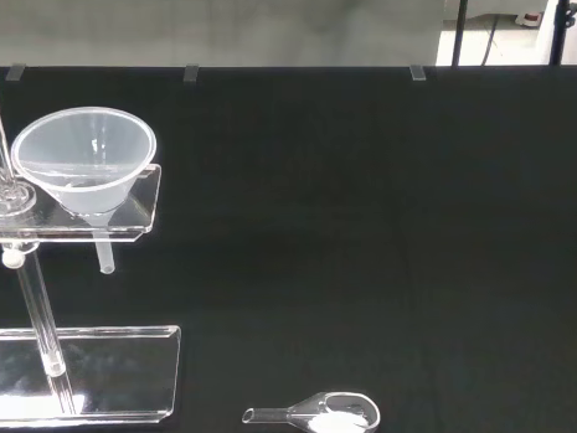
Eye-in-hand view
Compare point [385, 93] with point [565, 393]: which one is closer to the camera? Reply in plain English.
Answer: Point [565, 393], I think.
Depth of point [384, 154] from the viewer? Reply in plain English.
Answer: 90.1 centimeters from the camera.
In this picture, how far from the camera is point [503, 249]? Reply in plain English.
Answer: Somewhere near 76.9 centimeters.
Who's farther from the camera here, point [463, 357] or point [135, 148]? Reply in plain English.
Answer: point [463, 357]
